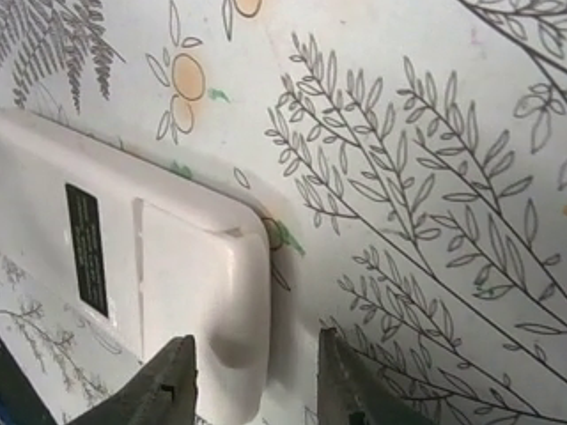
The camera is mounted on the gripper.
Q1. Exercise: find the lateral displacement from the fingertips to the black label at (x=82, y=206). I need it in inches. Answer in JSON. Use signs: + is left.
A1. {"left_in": 1.9}

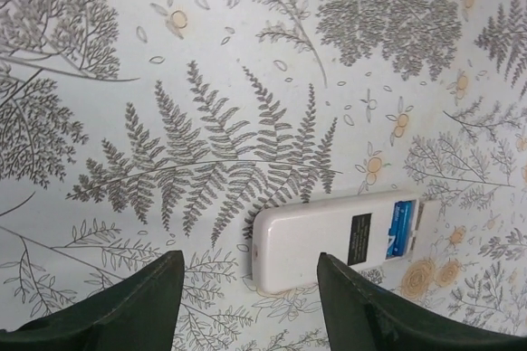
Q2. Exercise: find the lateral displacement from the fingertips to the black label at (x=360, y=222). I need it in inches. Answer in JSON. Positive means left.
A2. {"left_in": -2.8}

